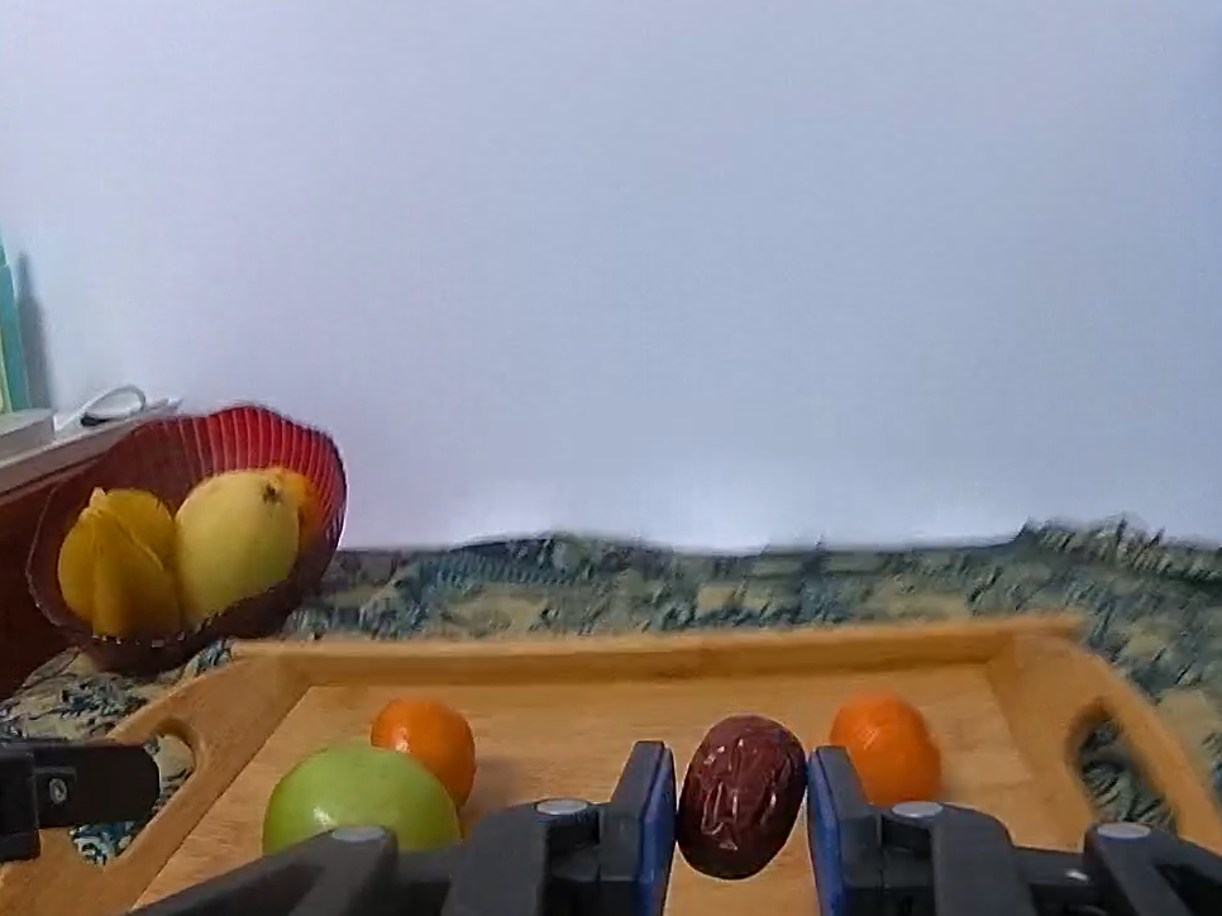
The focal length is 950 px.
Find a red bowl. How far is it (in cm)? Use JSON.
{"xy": [166, 457], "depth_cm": 58.6}
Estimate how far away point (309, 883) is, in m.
0.078
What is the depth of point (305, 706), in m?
0.385
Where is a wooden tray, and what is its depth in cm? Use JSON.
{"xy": [1008, 697], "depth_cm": 35.7}
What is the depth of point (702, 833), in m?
0.126
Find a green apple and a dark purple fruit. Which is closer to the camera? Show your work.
Green apple: at (356, 782), depth: about 23.4 cm
Dark purple fruit: at (741, 788), depth: about 12.8 cm
Compare the depths: 12.8 < 23.4
Closer: dark purple fruit
